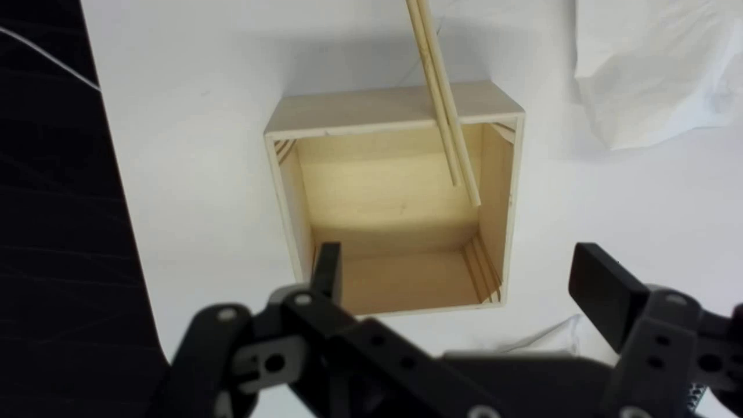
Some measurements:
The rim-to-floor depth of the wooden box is 6.1 cm.
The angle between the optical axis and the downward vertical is 31 degrees.
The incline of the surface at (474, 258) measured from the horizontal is 86 degrees.
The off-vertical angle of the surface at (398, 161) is 90 degrees.
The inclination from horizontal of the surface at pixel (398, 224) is 1 degree.
